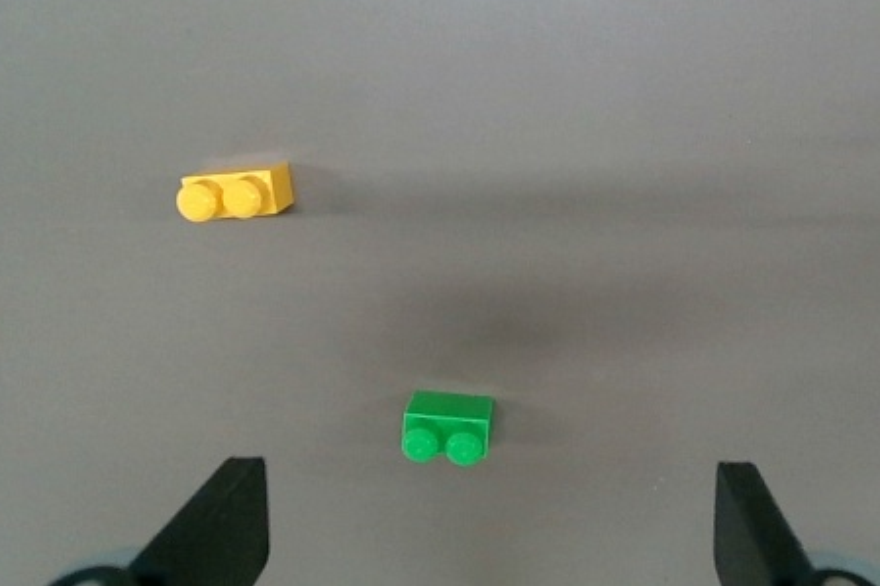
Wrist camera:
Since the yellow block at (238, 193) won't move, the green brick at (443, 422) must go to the left in the image to meet it.
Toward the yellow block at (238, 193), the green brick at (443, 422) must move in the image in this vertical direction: up.
